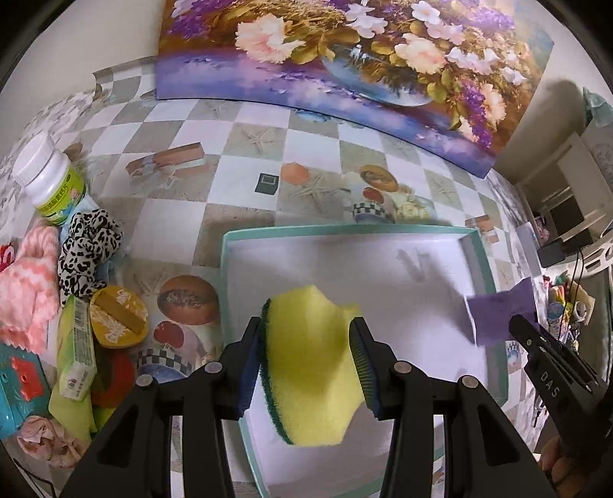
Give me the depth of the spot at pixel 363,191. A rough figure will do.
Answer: 25cm
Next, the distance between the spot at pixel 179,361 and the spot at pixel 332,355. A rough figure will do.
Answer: 12cm
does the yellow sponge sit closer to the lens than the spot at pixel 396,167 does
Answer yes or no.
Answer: yes
